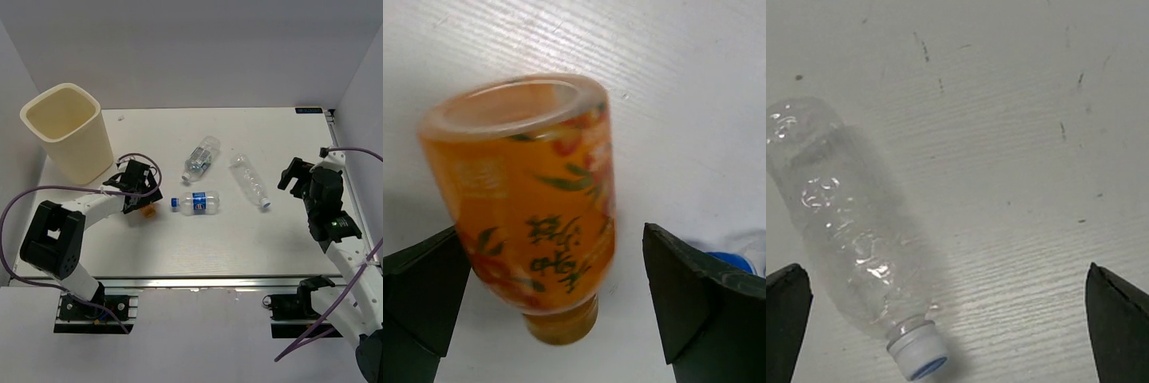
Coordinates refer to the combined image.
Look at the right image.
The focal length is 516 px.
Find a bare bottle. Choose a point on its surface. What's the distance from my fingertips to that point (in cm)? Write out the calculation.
Where the fingertips would meet: pixel (946, 278), depth ~ 14.9 cm
Bare bottle: pixel (850, 227), depth ~ 36.4 cm
Forward = object depth - fingertip depth = 36.4 - 14.9 = 21.5 cm
Right of the fingertips ~ -7.7 cm
Down from the fingertips ~ -1.2 cm
Distance = sqrt(forward**2 + right**2 + down**2) = sqrt(21.5**2 + (-7.7)**2 + (-1.2)**2) = 22.9 cm
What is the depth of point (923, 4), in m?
0.431
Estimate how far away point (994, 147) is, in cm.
37.4
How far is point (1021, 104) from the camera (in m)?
0.382
